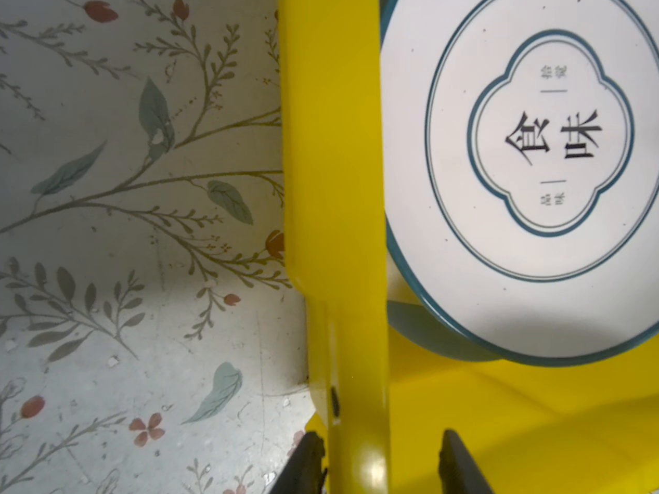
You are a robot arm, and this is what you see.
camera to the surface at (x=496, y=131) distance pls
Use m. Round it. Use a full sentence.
Seen from the camera, the surface at (x=496, y=131) lies at a depth of 0.15 meters.

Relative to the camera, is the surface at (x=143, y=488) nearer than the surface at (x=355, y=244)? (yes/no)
no

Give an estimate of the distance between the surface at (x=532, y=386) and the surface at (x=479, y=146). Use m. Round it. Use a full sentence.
The 3D distance between the surface at (x=532, y=386) and the surface at (x=479, y=146) comes to 0.11 meters.

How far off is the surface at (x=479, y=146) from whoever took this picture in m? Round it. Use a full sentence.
Seen from the camera, the surface at (x=479, y=146) lies at a depth of 0.15 meters.

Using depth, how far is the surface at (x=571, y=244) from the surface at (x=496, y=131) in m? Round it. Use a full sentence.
The distance separating the surface at (x=571, y=244) and the surface at (x=496, y=131) is roughly 0.07 meters.

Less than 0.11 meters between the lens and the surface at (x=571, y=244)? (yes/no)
no

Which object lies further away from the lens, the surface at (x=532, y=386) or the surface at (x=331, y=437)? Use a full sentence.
Comparing the surface at (x=331, y=437) and the surface at (x=532, y=386), the more distant object is the surface at (x=532, y=386).

